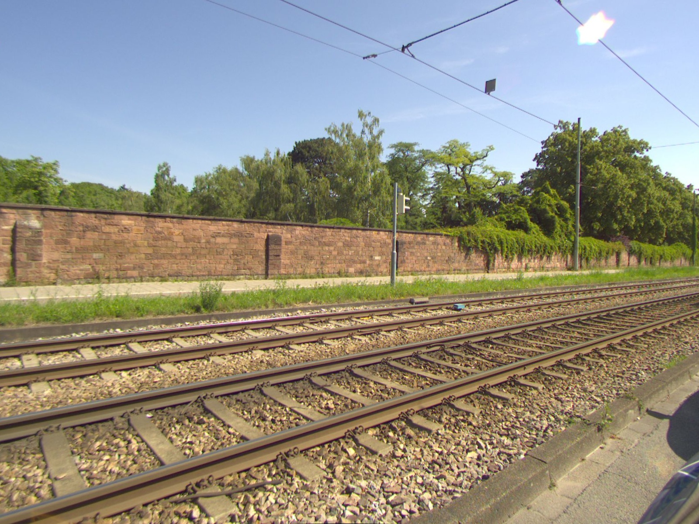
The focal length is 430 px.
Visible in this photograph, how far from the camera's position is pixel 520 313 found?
10.9 metres

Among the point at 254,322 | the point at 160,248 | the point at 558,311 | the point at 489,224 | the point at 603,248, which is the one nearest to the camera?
the point at 254,322

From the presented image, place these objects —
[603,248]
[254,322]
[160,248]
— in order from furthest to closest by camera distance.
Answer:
[603,248]
[160,248]
[254,322]

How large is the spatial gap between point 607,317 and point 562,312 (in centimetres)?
102

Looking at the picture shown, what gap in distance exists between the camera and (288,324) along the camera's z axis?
8.57m

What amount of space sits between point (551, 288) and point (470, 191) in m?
33.6

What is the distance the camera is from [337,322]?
8977 mm

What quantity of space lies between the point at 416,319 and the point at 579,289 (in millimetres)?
11874

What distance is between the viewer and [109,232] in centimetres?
1242

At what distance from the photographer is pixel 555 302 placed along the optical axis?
12.9 metres

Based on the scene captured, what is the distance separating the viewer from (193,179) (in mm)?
66872

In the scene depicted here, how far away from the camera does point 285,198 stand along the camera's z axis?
1889 inches

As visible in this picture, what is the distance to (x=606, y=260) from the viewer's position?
134ft

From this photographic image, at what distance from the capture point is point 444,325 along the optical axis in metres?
8.79

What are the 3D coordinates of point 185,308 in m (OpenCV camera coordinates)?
(-3.18, 0.85, 8.34)

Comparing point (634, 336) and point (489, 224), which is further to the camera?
point (489, 224)

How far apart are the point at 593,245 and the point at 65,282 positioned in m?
37.8

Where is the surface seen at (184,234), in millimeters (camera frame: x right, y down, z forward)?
(-5300, -860, 13857)

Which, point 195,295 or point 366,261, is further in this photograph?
point 366,261

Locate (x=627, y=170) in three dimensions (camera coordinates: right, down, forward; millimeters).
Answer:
(34353, -10838, 53951)

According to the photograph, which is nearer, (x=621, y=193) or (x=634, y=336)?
(x=634, y=336)

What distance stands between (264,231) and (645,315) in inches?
466

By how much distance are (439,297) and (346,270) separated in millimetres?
6036
